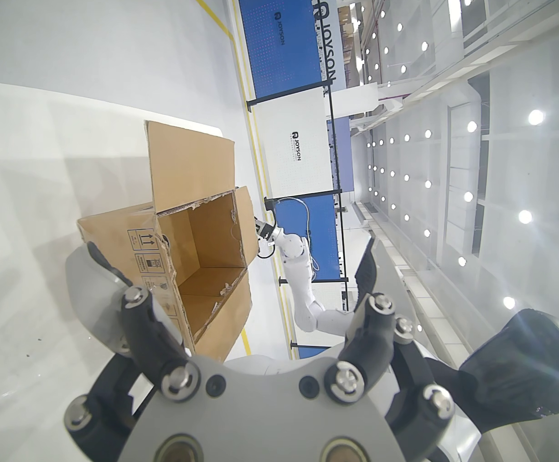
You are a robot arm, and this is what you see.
The real-world distance between the box at [199, 243] and the point at [266, 96] is approximately 2.95 m.
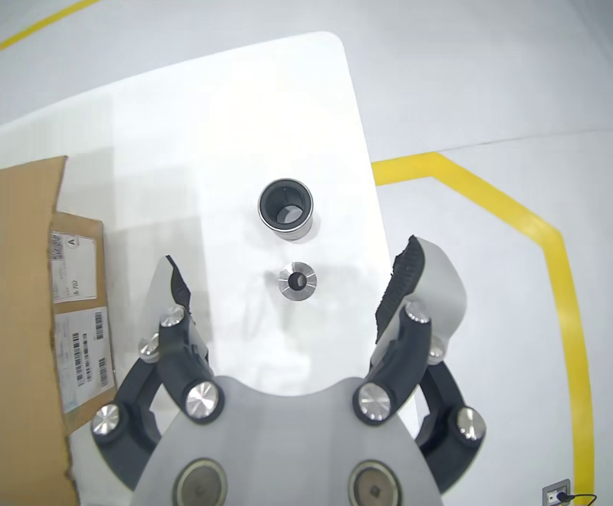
The real-world distance between the point at [490, 98] and the slotted collet at [296, 281] is approximately 1.23 m.
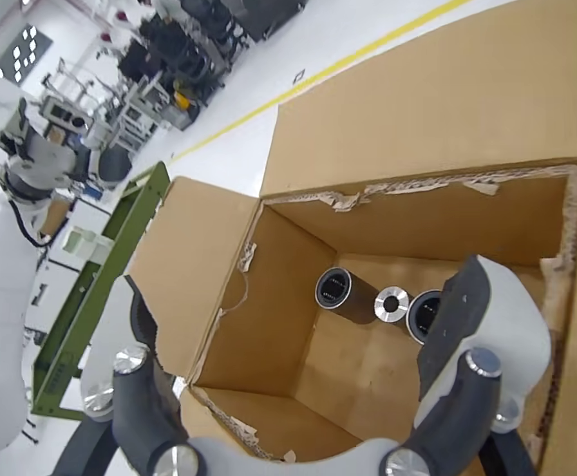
The real-world distance between the point at [246, 45] and the dark cylinder at [333, 290] is approximately 4.71 m.
